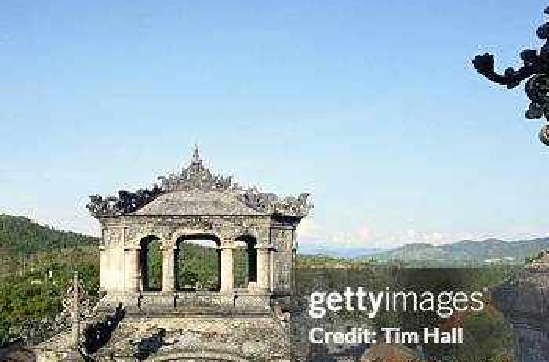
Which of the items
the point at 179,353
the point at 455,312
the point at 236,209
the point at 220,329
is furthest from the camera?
the point at 455,312

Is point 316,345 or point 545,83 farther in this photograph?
point 316,345

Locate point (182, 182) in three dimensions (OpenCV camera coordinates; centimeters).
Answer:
(-385, 8, 2590)

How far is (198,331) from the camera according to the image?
836 inches

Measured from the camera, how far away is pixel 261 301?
977 inches

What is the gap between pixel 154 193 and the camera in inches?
1009

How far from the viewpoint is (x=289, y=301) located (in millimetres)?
25480

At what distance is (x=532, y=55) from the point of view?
18.4ft

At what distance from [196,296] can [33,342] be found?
21.1 ft

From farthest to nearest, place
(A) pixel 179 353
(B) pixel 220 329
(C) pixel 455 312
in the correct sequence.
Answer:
(C) pixel 455 312 → (B) pixel 220 329 → (A) pixel 179 353

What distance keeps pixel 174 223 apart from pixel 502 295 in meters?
20.4

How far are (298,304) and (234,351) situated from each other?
1250 centimetres

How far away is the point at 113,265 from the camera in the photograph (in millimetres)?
24463

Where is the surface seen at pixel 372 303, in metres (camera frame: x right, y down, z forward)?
(5.67, 7.22, 37.24)

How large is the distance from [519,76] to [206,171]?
20.9 meters

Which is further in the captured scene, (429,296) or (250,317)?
(429,296)

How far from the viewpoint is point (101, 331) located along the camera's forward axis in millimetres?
19970

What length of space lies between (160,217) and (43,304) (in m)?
10.6

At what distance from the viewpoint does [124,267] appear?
24404mm

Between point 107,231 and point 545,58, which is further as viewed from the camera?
point 107,231

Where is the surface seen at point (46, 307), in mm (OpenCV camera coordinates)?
(-11731, 6545, 30844)

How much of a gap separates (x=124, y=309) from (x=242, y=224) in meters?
5.80

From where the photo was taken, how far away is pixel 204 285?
34.4m
